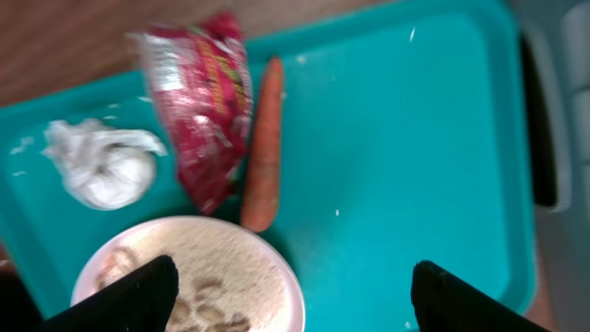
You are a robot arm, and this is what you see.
Vertical direction of the red crinkled snack wrapper from the white tissue in the frame: up
the way the white tissue has to move sideways to be horizontally centred in the shot: right.
direction to move the red crinkled snack wrapper to reach the white tissue, left or right: left
